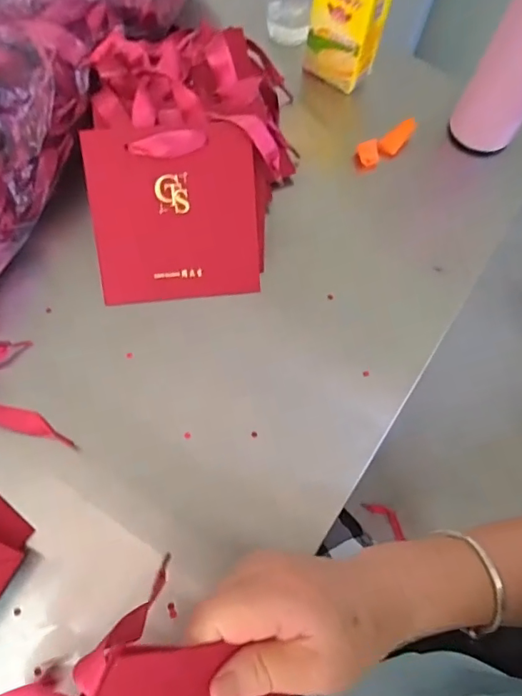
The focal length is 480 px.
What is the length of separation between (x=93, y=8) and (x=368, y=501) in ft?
3.440

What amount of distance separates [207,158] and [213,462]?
676 millimetres

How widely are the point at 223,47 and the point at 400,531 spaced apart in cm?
104.0

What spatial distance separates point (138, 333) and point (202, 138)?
0.565 m

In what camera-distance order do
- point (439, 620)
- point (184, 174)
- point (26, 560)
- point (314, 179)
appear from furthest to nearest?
point (314, 179), point (184, 174), point (26, 560), point (439, 620)

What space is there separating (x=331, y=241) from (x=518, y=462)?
757 millimetres

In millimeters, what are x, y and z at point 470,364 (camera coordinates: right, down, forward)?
(516, 45, 1225)

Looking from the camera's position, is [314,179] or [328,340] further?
[328,340]

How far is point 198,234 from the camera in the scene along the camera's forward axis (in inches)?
16.76

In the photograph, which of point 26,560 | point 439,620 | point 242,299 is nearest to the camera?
point 439,620

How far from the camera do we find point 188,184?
41.5cm

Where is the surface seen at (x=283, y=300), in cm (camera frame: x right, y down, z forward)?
(4.2, -9.1, 97.6)

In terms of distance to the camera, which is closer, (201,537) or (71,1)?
(71,1)

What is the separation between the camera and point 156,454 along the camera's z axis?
920mm

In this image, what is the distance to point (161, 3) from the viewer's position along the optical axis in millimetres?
496

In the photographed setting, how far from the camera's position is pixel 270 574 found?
22.9cm

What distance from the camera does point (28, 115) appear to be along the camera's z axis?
0.410 m

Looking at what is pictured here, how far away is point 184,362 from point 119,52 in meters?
0.632

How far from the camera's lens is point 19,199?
0.408 m

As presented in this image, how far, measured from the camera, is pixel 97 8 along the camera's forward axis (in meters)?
0.460

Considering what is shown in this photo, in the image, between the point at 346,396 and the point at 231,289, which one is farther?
the point at 346,396

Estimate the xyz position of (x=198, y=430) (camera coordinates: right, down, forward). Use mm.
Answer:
(-131, 173, 970)

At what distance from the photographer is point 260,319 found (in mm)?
989
